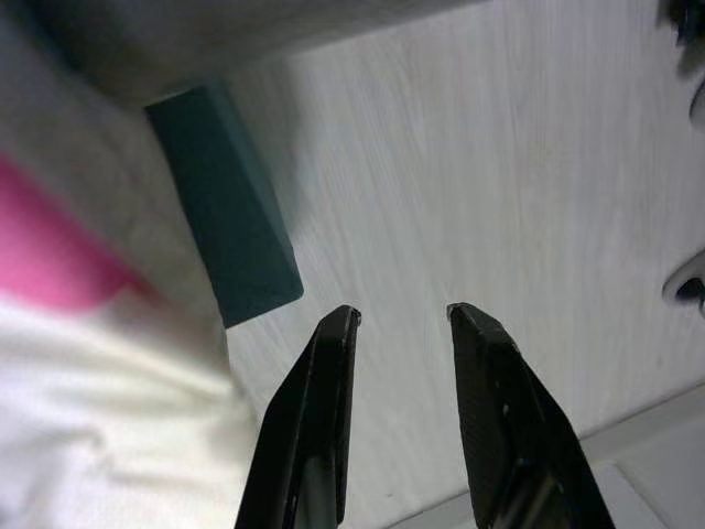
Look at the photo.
Would you say pixel column 520, row 434 sits under 40 mm away from the camera? Reply YES or NO.
=> NO
I'd like the distance from the camera to pixel column 94, row 421.
=> ~121 mm
If you stretched a string from pixel column 338, row 411 straight to pixel column 518, row 374, how long would it be?
=> ~32 mm
Not the pixel distance, the real one: how far is pixel column 282, row 396 from pixel column 94, row 421?
=> ~78 mm
the camera and pixel column 338, row 411 more than 40 mm apart? Reply YES or NO.
=> YES
Estimate how far pixel column 520, row 434 lies from pixel column 130, row 373 in the physical scene.
=> ~94 mm
